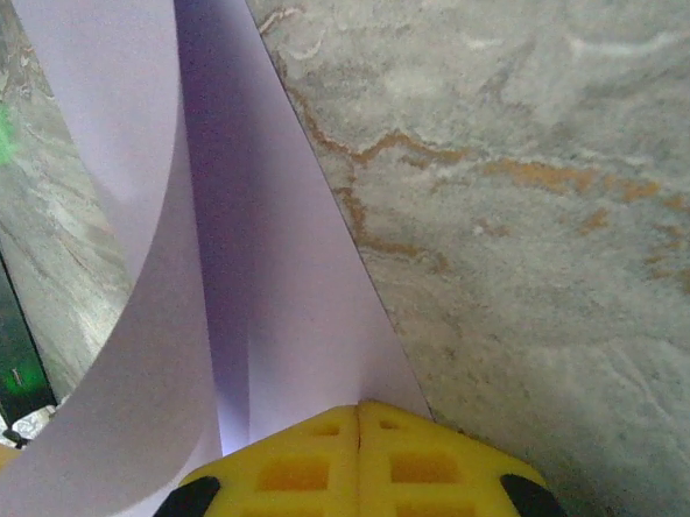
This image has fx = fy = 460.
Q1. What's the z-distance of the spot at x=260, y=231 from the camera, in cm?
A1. 9.5 cm.

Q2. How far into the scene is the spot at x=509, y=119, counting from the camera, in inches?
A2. 2.1 in.

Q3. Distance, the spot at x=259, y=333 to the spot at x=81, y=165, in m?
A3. 0.105 m.

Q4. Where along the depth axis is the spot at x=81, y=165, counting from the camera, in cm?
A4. 16.3 cm.

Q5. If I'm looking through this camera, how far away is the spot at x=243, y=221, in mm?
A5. 98 mm.

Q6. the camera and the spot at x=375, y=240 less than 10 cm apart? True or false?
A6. True.

